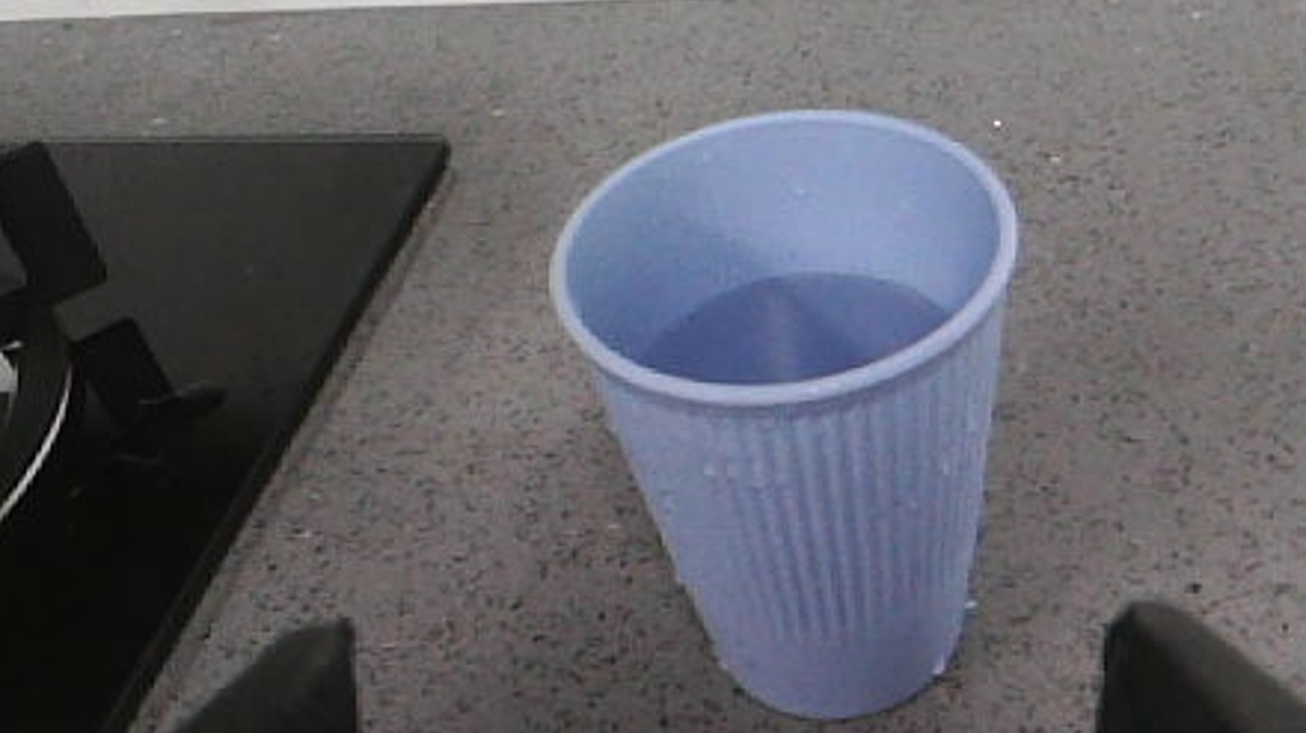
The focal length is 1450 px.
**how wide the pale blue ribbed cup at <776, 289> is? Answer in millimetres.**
About 72 mm

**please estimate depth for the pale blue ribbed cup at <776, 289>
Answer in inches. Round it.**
About 12 in

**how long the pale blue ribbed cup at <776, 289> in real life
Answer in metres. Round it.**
About 0.12 m

